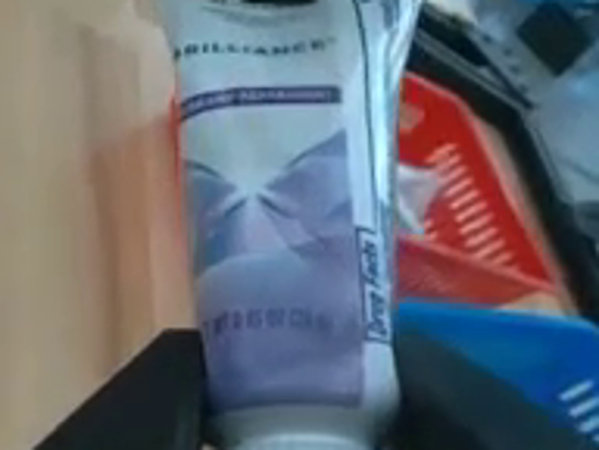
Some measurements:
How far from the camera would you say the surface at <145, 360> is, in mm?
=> Around 95 mm.
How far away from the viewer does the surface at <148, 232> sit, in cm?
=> Around 35.4 cm.
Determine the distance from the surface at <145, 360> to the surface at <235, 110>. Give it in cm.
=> Around 2.9 cm.
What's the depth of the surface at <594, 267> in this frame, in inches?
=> Around 23.2 in.
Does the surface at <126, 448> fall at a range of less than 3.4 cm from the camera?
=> No.
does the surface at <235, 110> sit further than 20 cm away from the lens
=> No.
